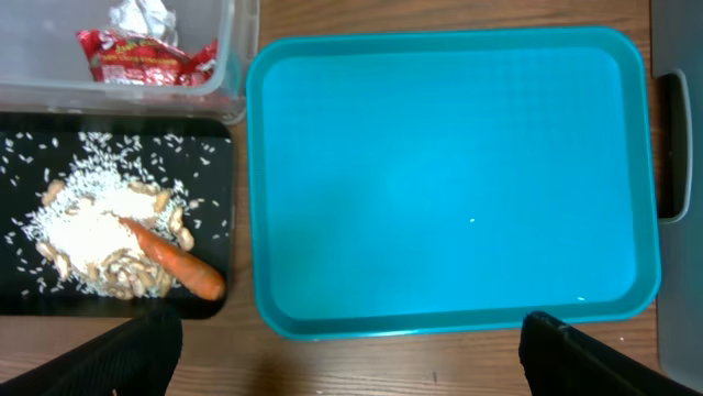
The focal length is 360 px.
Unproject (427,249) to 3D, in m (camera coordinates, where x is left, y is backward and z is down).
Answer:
(-0.077, -0.369, 0.052)

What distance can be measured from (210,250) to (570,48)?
43.6 cm

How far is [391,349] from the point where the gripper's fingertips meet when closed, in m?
0.302

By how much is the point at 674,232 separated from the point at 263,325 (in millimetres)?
431

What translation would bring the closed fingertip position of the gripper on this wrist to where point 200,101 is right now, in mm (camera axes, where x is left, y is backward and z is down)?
(126, -200, -115)

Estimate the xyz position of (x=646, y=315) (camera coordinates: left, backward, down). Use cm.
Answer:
(-31.2, -37.6, 12.3)

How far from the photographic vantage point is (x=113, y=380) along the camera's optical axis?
0.230 ft

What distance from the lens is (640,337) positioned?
376mm

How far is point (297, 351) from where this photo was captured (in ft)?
1.200

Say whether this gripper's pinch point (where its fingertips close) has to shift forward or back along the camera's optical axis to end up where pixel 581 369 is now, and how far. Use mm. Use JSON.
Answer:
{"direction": "back", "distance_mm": 24}

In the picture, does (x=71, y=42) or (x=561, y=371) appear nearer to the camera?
(x=561, y=371)

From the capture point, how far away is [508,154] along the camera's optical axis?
375 mm

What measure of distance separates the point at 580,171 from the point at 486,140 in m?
0.107

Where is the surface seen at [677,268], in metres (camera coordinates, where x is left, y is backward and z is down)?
(-0.327, -0.356, 0.070)

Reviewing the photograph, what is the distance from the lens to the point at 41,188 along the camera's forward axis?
360 millimetres

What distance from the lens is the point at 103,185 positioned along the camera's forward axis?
1.183 feet

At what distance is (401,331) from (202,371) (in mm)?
207

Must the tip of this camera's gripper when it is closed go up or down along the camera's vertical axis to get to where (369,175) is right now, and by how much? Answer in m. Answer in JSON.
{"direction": "up", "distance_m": 0.058}

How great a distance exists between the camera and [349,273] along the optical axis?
0.366 m

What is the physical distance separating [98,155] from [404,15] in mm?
351

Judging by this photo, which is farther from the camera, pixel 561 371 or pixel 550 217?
pixel 550 217

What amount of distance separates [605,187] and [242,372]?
42.7 cm

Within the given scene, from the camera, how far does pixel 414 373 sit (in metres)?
0.369

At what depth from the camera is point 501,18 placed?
0.383m

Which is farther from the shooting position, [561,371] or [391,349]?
[391,349]
